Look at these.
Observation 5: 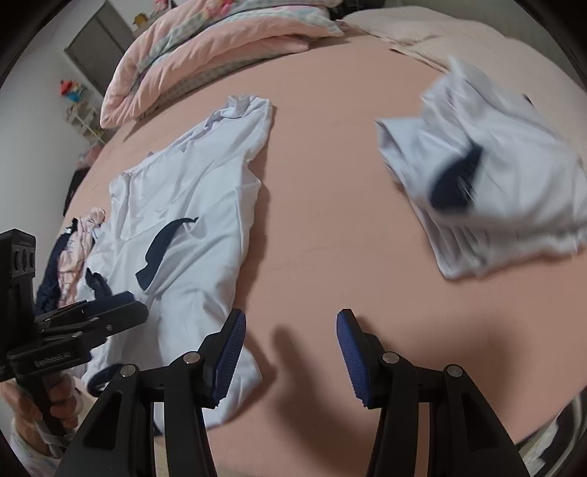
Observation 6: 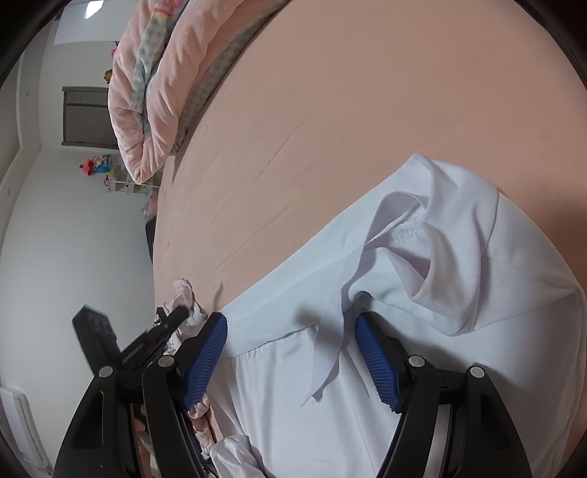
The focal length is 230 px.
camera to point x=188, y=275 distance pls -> 42.1 centimeters.
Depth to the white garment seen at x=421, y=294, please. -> 6.0 centimeters.
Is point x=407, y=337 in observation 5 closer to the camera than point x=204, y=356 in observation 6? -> No.
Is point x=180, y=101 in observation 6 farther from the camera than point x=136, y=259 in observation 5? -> Yes.
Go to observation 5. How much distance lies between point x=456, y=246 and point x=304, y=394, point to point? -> 12.6 centimeters.
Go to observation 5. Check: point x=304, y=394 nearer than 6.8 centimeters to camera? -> No.
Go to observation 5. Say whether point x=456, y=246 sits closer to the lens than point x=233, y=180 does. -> Yes.
